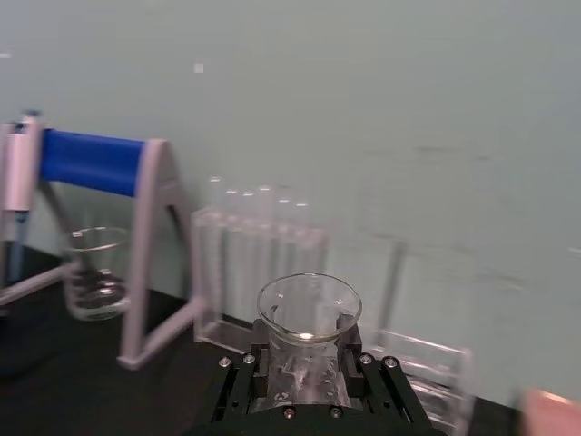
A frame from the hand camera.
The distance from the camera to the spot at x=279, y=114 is 43.6 centimeters.
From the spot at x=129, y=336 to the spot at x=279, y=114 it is 32.8 centimeters.
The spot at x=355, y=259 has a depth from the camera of 44.7 centimeters.
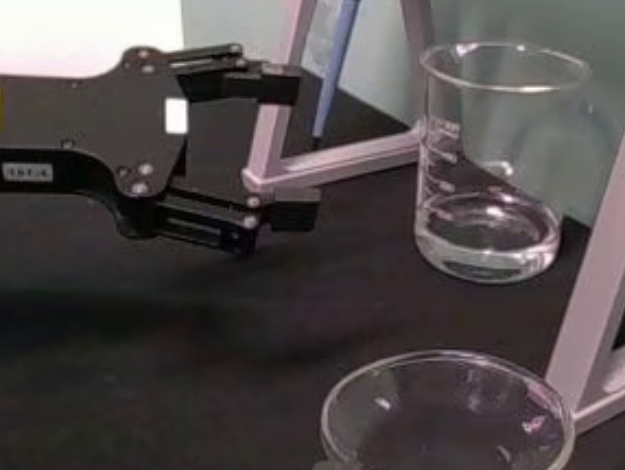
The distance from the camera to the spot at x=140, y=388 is 40.3 centimeters.
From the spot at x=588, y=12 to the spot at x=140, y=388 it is 34.1 centimeters.
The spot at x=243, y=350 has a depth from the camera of 42.6 centimeters.
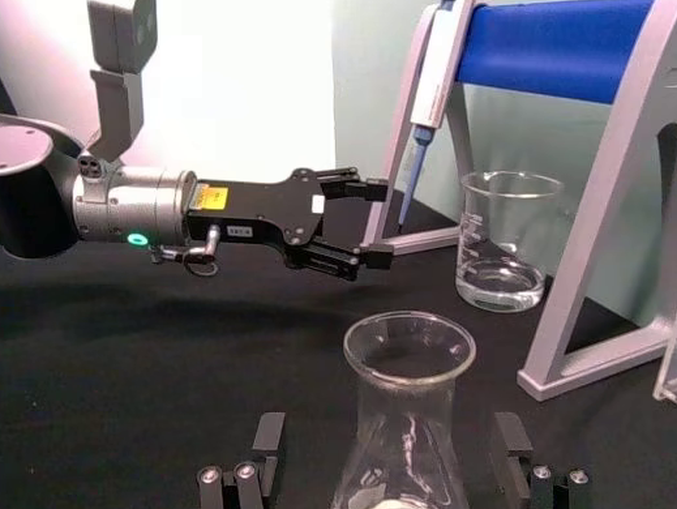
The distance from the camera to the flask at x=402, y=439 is 17.1 centimeters.
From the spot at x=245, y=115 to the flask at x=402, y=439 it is 96.4 centimeters.
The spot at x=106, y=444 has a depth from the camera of 33.9 centimeters.
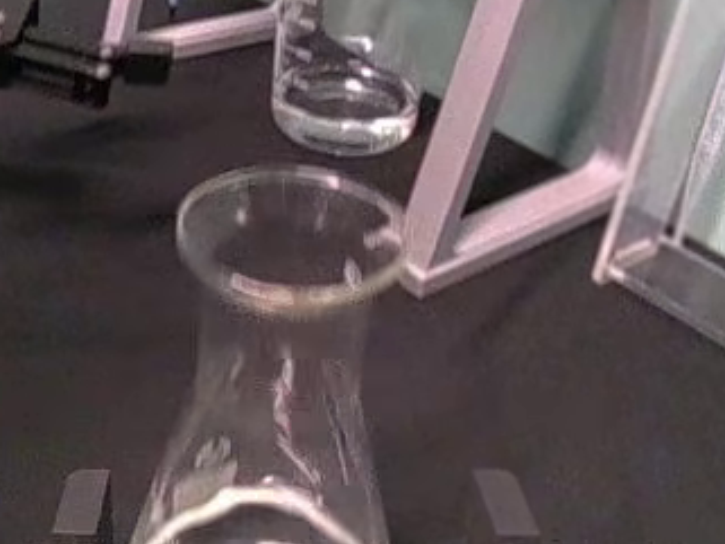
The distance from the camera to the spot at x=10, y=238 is 39.9 centimeters.
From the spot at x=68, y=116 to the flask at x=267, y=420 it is 37.3 centimeters.
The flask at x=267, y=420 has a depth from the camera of 18.4 centimeters.
